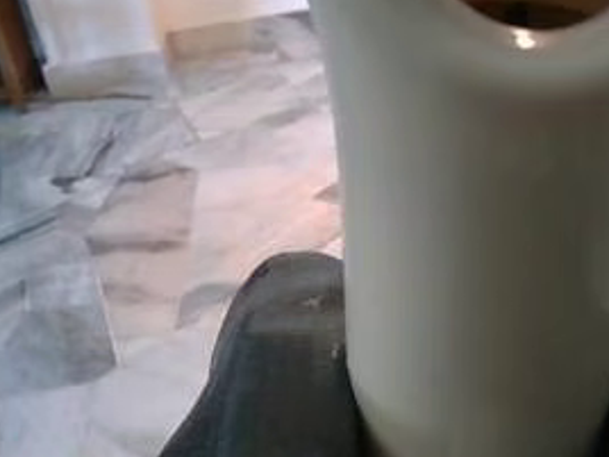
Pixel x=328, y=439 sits 66 millimetres from the camera.
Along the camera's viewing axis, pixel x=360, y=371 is 68 millimetres out.
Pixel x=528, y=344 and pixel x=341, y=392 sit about 15 millimetres from each other.
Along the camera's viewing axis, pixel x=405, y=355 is 65 millimetres out.
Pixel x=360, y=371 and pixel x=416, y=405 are 5 millimetres apart.
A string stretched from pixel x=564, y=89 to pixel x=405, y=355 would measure 21 millimetres.
